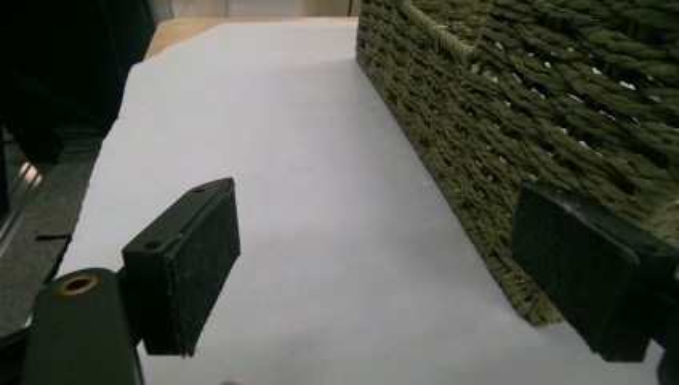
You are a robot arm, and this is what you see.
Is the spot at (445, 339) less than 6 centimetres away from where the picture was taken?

no

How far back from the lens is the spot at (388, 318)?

approximately 15.1 centimetres

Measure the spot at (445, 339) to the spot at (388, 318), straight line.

approximately 2.5 centimetres

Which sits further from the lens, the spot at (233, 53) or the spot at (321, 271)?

the spot at (233, 53)

